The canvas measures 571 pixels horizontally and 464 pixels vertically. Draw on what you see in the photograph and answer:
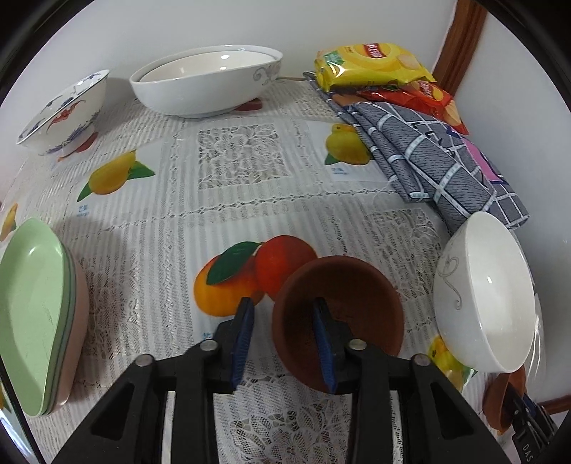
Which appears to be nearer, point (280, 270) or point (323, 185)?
point (280, 270)

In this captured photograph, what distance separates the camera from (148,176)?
0.16 meters

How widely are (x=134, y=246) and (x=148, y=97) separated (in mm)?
162

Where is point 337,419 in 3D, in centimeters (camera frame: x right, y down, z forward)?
(3.3, 10.3, 9.8)

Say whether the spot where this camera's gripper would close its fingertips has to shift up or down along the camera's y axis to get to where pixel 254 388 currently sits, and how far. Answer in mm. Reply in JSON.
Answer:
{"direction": "down", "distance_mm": 44}

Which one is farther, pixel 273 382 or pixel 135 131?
pixel 135 131

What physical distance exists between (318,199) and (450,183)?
0.379 feet

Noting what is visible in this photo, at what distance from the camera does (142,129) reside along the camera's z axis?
0.20 meters

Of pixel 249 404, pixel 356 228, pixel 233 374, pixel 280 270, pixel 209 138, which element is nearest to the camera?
pixel 233 374

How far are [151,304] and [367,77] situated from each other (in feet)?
1.20

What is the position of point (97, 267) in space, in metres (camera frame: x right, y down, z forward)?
(-0.141, 0.014, 0.121)

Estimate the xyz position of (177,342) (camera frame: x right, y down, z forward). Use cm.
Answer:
(-6.2, 5.6, 11.0)

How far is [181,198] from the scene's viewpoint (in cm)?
15.6

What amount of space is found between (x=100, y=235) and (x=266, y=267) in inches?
5.51

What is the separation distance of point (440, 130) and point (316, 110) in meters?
0.17

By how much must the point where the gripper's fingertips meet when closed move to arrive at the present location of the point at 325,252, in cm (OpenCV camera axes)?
(3.0, -3.1, 1.8)

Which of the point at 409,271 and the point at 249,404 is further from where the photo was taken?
the point at 409,271

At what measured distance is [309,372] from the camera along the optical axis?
90mm

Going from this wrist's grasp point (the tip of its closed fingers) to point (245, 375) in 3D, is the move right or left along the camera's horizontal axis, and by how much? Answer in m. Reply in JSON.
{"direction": "left", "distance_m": 0.021}

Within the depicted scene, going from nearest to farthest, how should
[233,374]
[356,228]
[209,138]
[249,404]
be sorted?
[233,374] < [249,404] < [356,228] < [209,138]

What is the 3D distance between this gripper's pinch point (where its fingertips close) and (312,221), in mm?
66

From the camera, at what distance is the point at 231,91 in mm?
175

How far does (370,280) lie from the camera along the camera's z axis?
0.11 m

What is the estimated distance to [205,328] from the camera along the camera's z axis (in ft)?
0.38

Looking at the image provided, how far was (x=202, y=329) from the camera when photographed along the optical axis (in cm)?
11.6

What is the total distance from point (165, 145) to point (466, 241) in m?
0.26

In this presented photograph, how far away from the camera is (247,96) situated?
0.637ft
